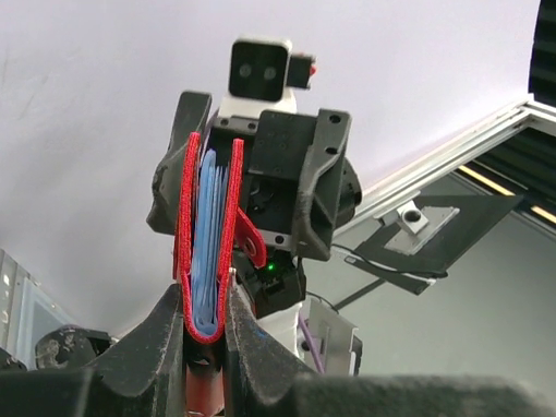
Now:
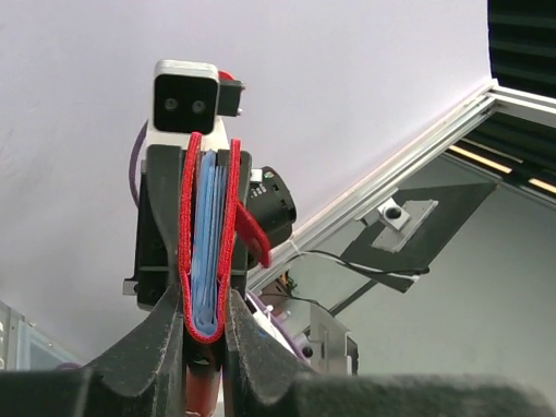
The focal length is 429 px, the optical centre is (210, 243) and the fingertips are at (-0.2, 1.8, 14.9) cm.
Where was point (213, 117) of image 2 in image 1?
[282, 85]
